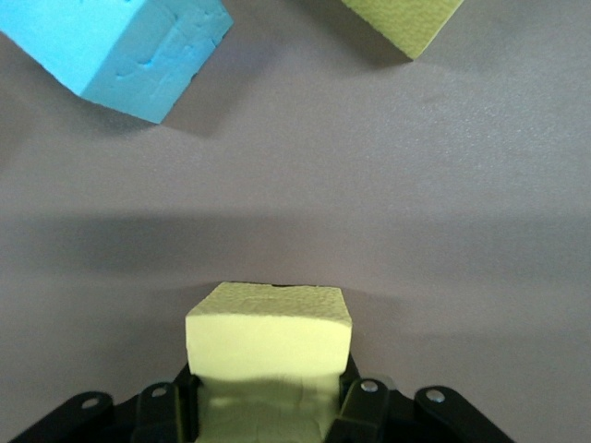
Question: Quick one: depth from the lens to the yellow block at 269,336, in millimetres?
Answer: 121 millimetres from the camera.

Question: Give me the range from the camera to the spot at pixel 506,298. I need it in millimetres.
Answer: Estimated at 176 millimetres.

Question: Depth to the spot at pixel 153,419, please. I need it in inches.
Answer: Around 3.8 inches.

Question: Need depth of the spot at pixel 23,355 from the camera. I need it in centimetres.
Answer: Its depth is about 20.0 centimetres.

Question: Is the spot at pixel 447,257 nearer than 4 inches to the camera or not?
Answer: Nope.

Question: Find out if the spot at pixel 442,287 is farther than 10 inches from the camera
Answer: Nope.

